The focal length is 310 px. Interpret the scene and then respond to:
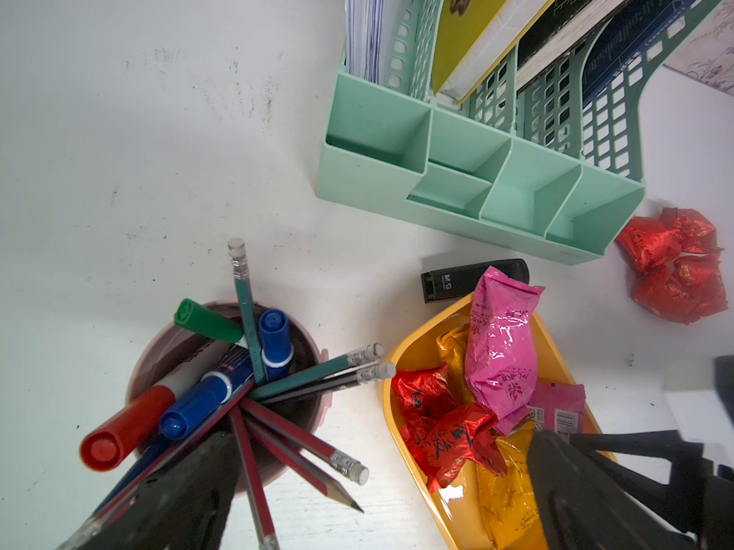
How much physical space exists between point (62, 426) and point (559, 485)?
0.325m

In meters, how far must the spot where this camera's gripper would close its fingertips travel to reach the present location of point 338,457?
0.061

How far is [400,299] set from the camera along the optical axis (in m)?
0.317

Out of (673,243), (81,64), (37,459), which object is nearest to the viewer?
(37,459)

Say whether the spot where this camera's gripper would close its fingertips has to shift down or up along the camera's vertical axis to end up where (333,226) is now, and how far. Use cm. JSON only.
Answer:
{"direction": "up", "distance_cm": 9.6}

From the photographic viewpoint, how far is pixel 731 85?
0.549 metres

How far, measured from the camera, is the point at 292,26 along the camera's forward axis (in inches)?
13.62

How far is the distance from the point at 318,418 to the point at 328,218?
19.2 centimetres

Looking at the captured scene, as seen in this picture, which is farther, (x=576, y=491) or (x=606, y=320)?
(x=606, y=320)

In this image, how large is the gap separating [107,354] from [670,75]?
85.7 cm

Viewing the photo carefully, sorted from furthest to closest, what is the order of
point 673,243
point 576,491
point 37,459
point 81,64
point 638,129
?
point 673,243, point 638,129, point 81,64, point 37,459, point 576,491

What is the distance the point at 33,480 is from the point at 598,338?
542 mm

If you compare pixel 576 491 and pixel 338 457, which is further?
pixel 338 457

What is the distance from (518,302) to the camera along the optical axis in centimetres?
23.3

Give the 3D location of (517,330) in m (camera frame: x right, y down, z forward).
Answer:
(0.119, 0.040, 0.235)

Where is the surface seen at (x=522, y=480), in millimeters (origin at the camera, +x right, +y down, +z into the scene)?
(136, 166, 260)

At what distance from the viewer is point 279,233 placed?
0.993 feet

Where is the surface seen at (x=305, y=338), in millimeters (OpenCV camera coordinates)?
(-35, 34, 180)

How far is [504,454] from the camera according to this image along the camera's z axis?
26.2 centimetres

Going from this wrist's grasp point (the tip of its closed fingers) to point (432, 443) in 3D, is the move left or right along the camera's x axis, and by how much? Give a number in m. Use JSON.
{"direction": "right", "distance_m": 0.043}

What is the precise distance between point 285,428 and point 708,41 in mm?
837

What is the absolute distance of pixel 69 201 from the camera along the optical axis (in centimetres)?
27.0

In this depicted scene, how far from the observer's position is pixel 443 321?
27.0cm

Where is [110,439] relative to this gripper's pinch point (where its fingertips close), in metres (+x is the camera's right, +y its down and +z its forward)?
(-0.107, 0.012, 0.033)

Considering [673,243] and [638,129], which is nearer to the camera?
[638,129]

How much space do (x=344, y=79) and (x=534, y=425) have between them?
0.323m

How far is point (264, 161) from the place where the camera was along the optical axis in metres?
0.312
